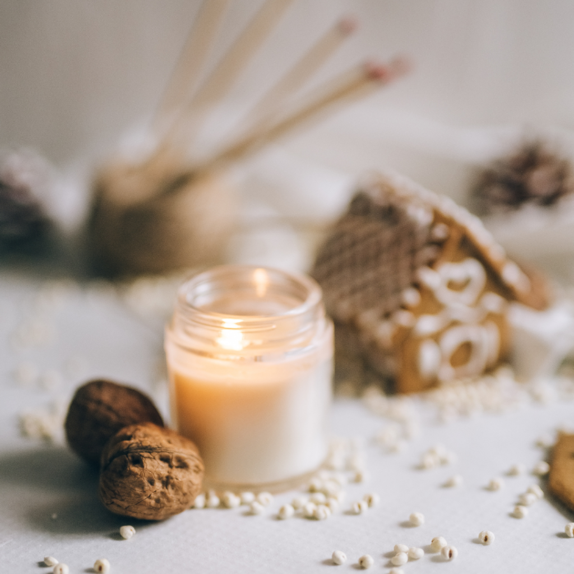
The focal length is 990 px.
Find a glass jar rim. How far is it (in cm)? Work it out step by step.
Location: (246, 318)
Opposite edges: (177, 296), (322, 294)
Apparent size = sqrt((322 - 177)^2 + (296 - 294)^2) = 145 px
True size ≈ 5.2 cm
Depth = focal length * true size / apparent size = 990 * 5.2 / 145 = 35.5 cm
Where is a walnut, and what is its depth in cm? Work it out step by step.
Location: (149, 473)
Opposite edges: (100, 476), (202, 468)
Apparent size = sqrt((202 - 100)^2 + (476 - 468)^2) = 102 px
True size ≈ 3.4 cm
Depth = focal length * true size / apparent size = 990 * 3.4 / 102 = 33.0 cm
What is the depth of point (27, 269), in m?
0.539
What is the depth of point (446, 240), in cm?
39.0
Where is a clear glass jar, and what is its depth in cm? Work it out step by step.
Location: (251, 374)
Opposite edges: (239, 265), (265, 487)
Apparent size = sqrt((265 - 239)^2 + (487 - 265)^2) = 224 px
True size ≈ 7.9 cm
Depth = focal length * true size / apparent size = 990 * 7.9 / 224 = 34.9 cm
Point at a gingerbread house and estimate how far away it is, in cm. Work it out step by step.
Location: (419, 286)
Opposite edges: (342, 217), (499, 360)
Apparent size = sqrt((499 - 342)^2 + (360 - 217)^2) = 212 px
True size ≈ 8.8 cm
Depth = focal length * true size / apparent size = 990 * 8.8 / 212 = 41.1 cm
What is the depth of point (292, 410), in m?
0.347
